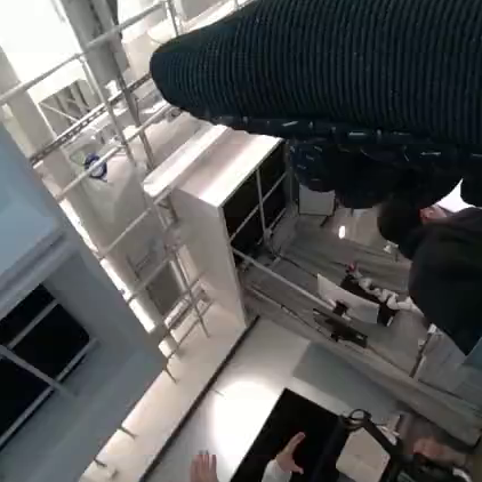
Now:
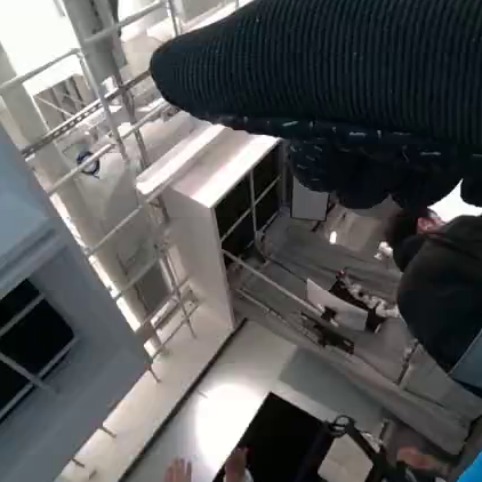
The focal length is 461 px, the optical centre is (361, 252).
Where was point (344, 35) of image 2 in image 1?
moved
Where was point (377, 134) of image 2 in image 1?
on the gripper
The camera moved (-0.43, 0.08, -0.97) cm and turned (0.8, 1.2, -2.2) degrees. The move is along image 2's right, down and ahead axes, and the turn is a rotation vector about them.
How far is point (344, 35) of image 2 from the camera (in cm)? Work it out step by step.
Match in image 1: it moved, so can't triangulate
Depth ≈ 7.3 cm
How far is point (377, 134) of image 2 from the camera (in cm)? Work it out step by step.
Match in image 1: it moves with the camera, so can't triangulate
Depth ≈ 7.9 cm
